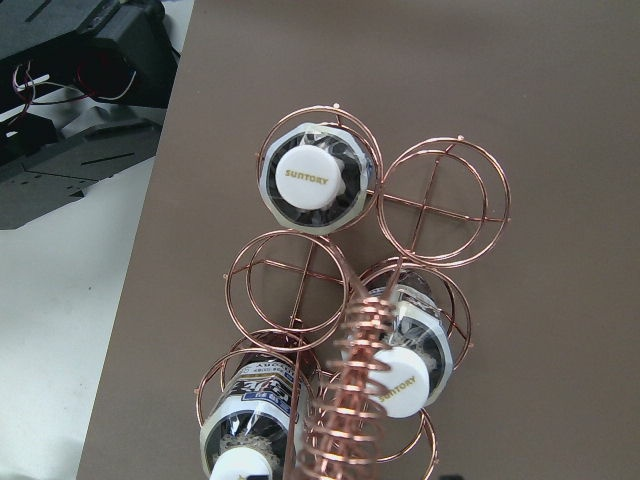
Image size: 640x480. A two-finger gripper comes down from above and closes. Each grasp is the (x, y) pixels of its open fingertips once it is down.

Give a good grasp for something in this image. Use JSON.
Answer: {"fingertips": [[445, 175], [452, 121]]}

